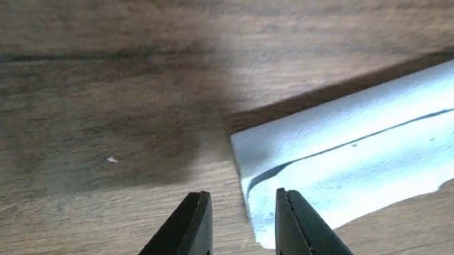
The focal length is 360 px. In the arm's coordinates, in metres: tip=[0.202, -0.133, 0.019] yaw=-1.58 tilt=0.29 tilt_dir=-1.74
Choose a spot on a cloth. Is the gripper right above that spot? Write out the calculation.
Cloth: at (382, 146)
Spot straight below the gripper: (230, 173)
Gap right in the image ≈ 0.051 m
Gap up in the image ≈ 0.001 m
Image right, in the arm's axes = (cos(yaw), sin(yaw)) = (cos(-1.58), sin(-1.58)) = (-0.009, -1.000)
Image up, in the arm's axes = (-sin(yaw), cos(yaw)) = (1.000, -0.009)
Move = gap right × image right + gap up × image up = 0.051 × (-0.009, -1.000) + 0.001 × (1.000, -0.009) = (0.001, -0.051) m
Target = tip + move = (0.202, -0.133) + (0.001, -0.051) = (0.203, -0.184) m
Length of the move = √(0.001² + (-0.051)²) = 0.051 m
Lined up (within 0.02 m)? 0.051 ≥ 0.02, so no
